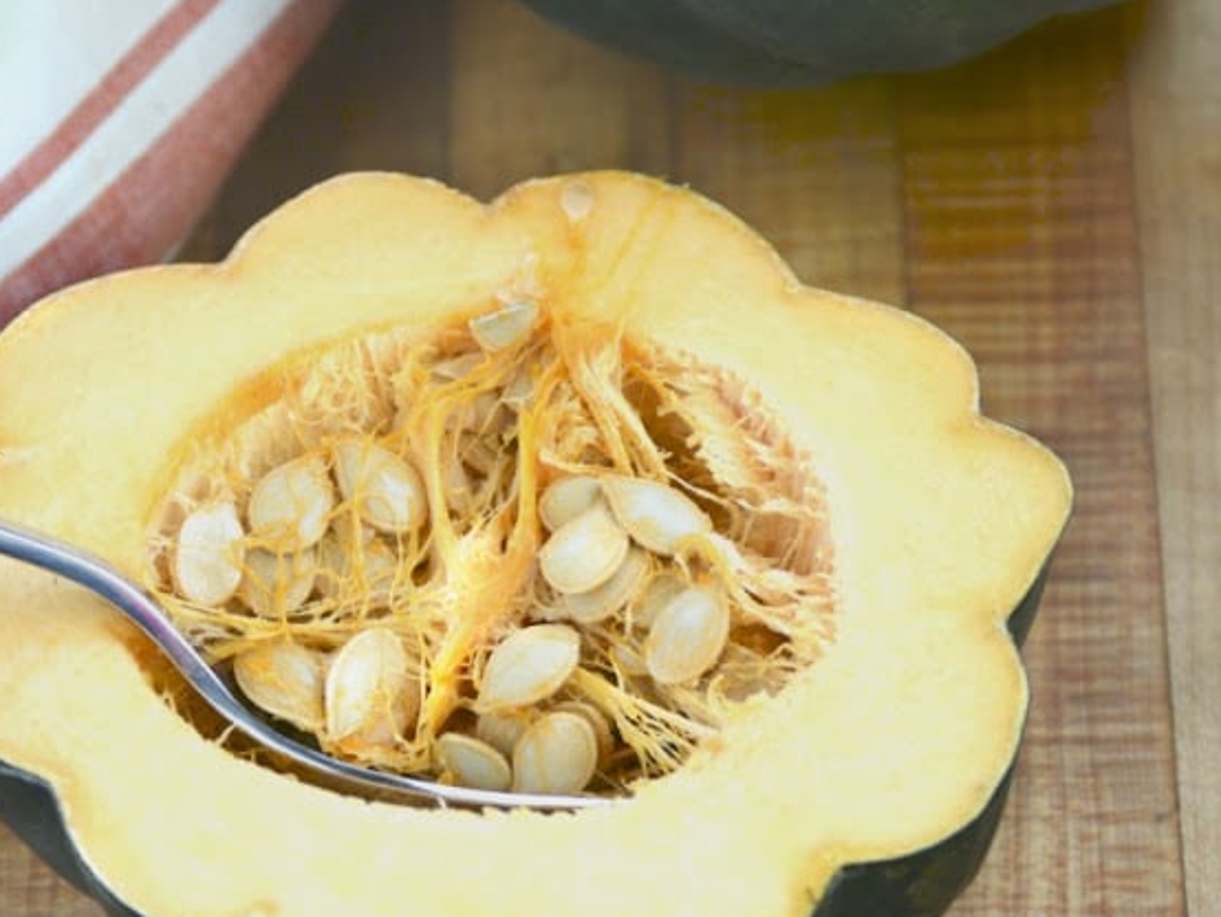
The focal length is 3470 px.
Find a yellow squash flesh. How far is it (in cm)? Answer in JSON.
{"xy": [492, 869], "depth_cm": 36.2}
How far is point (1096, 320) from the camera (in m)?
0.451
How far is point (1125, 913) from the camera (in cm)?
40.4
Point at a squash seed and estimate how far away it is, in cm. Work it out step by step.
Pixel: (371, 691)
Endpoints: (366, 741), (377, 627)
Apparent span = √((377 − 366)² + (741 − 627)²) = 115 px
Physical span ≈ 1.3 cm
Distance from the camera = focal length × physical span / apparent span = 3470 × 1.3 / 115 = 39.2 cm
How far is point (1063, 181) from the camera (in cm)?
46.4
